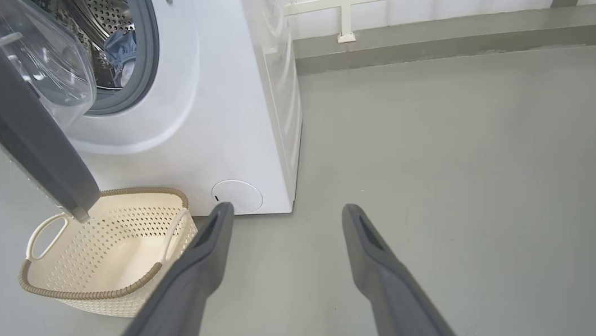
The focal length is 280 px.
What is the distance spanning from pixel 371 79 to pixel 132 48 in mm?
790

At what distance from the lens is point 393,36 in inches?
42.59

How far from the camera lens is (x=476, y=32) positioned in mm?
1011

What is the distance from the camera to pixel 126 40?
47.0cm

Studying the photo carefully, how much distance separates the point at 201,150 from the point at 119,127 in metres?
0.15

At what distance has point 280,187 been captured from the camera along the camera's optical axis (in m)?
0.52

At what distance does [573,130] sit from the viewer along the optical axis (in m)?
0.65

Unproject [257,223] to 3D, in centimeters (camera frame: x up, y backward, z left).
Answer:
(-11.8, -57.9, 8.4)

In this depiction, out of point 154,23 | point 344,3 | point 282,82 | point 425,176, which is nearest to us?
point 154,23

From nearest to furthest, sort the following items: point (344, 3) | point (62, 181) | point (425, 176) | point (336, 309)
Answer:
1. point (62, 181)
2. point (336, 309)
3. point (425, 176)
4. point (344, 3)

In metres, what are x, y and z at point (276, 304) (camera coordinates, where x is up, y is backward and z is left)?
(-0.221, -0.445, 0.035)

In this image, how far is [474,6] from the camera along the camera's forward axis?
41.83 inches

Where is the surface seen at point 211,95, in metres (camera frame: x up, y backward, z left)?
(0.105, -0.393, 0.126)

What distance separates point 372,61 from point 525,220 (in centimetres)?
78.4

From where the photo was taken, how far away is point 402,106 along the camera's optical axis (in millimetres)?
846

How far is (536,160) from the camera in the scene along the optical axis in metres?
0.60

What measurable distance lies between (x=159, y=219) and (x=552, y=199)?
759 mm

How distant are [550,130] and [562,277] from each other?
15.87 inches

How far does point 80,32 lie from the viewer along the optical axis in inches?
22.82

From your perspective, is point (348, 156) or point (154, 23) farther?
point (348, 156)

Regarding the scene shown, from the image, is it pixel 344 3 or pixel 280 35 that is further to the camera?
pixel 344 3

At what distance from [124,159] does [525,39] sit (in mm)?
1327

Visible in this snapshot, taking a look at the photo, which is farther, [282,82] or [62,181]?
[282,82]
